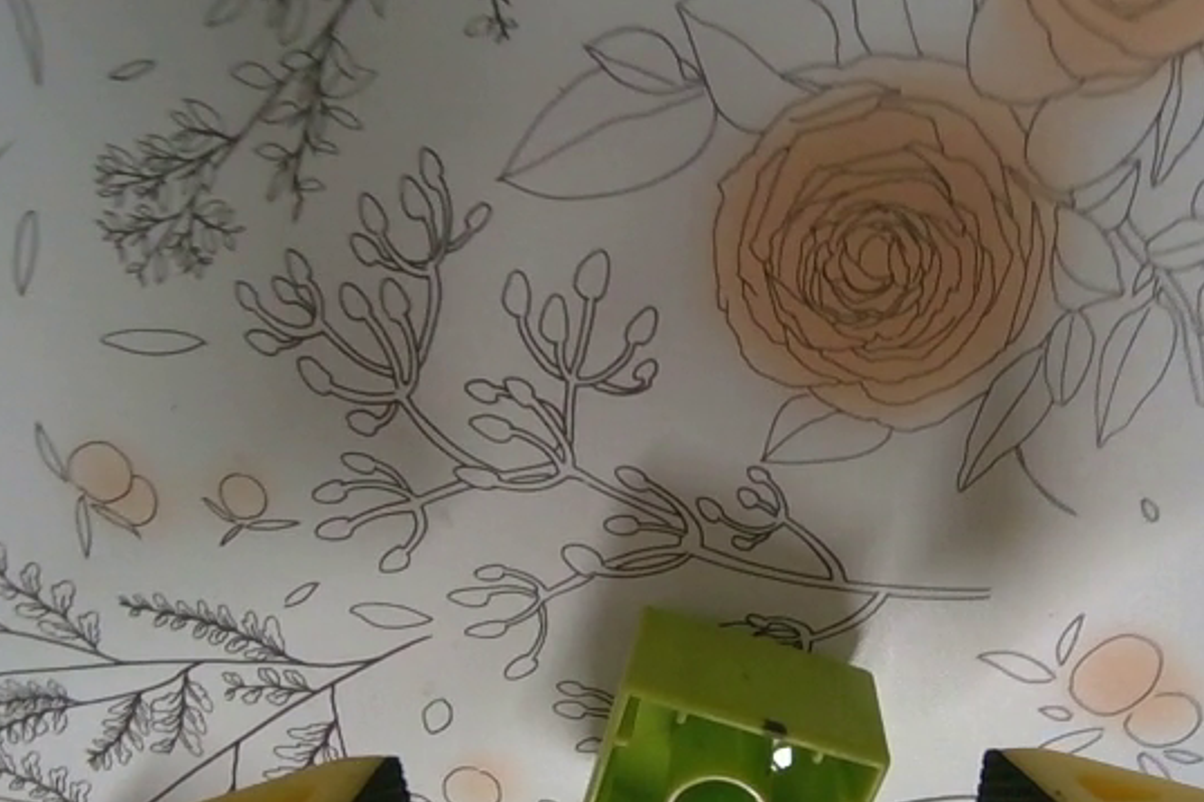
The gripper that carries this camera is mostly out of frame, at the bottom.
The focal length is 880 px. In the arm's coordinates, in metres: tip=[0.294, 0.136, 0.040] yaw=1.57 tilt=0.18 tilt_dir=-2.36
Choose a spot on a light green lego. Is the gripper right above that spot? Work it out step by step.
Light green lego: at (741, 765)
Spot straight below the gripper: (706, 740)
Gap right in the image ≈ 0.004 m
Gap up in the image ≈ -0.003 m
Image right, in the arm's axes = (cos(yaw), sin(yaw)) = (cos(1.57), sin(1.57)) = (0.001, 1.000)
Image up, in the arm's axes = (-sin(yaw), cos(yaw)) = (-1.000, 0.001)
Move = gap right × image right + gap up × image up = 0.004 × (0.001, 1.000) + (-0.003) × (-1.000, 0.001) = (0.003, 0.004) m
Target = tip + move = (0.294, 0.136) + (0.003, 0.004) = (0.297, 0.140) m
Length of the move = √(0.003² + 0.004²) = 0.005 m
Lined up (within 0.02 m)? 0.005 < 0.02, so yes
